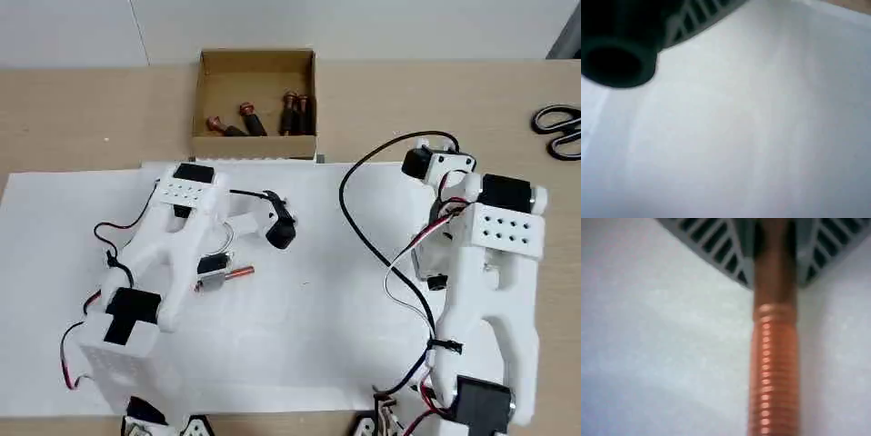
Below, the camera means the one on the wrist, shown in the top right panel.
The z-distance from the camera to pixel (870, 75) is 19.1 centimeters.
